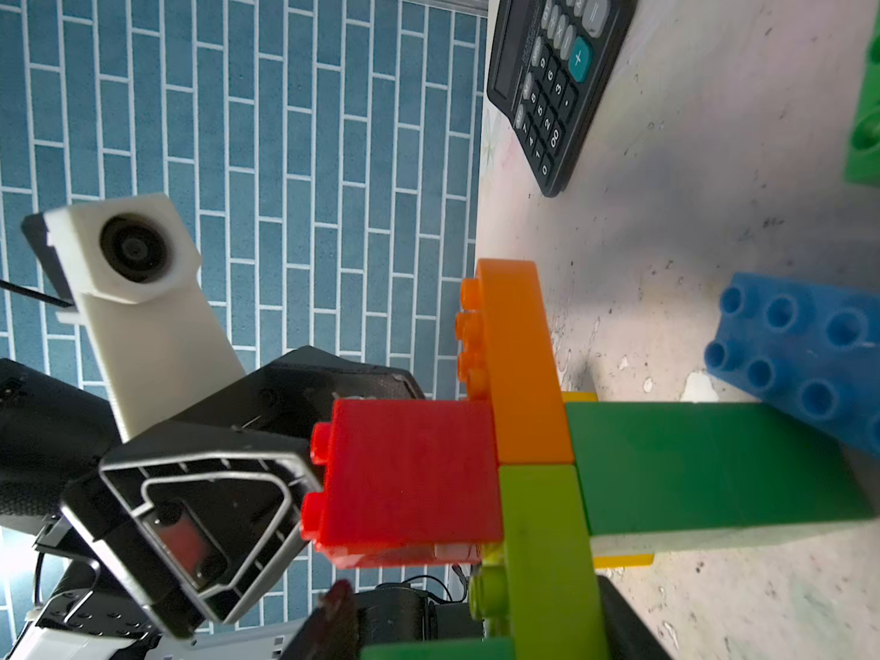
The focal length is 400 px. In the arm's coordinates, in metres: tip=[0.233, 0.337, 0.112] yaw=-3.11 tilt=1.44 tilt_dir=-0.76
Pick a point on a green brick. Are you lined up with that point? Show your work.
Green brick: at (694, 475)
Going straight down, the gripper lands at: (821, 584)
Offset right in the image ~ 0.014 m, ignoring height (the point only appears left of the landing spot because of the viewpoint)
Offset up in the image ~ 0.026 m
Image right, in the arm's axes = (cos(yaw), sin(yaw)) = (cos(-3.11), sin(-3.11)) = (-1.000, -0.032)
Image up, in the arm's axes = (-sin(yaw), cos(yaw)) = (0.032, -1.000)
Move = offset right * image right + offset up * image up = 0.014 * (-1.000, -0.032) + 0.026 * (0.032, -1.000) = (-0.013, -0.026) m
Target = tip + move = (0.233, 0.337) + (-0.013, -0.026) = (0.220, 0.311) m
Distance to move = sqrt((-0.013)**2 + (-0.026)**2) = 0.029 m
Lined up (within 0.02 m)? 0.029 >= 0.02, so no
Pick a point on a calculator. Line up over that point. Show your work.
Calculator: at (557, 42)
Going straight down, the gripper lands at: (821, 584)
Offset right in the image ~ -0.073 m
Offset up in the image ~ 0.296 m
Image right, in the arm's axes = (cos(yaw), sin(yaw)) = (cos(-3.11), sin(-3.11)) = (-1.000, -0.032)
Image up, in the arm's axes = (-sin(yaw), cos(yaw)) = (0.032, -1.000)
Move = offset right * image right + offset up * image up = -0.073 * (-1.000, -0.032) + 0.296 * (0.032, -1.000) = (0.082, -0.294) m
Target = tip + move = (0.233, 0.337) + (0.082, -0.294) = (0.315, 0.043) m
Distance to move = sqrt(0.082**2 + (-0.294)**2) = 0.305 m
Lined up to begin with (within 0.02 m)? 0.305 >= 0.02, so no
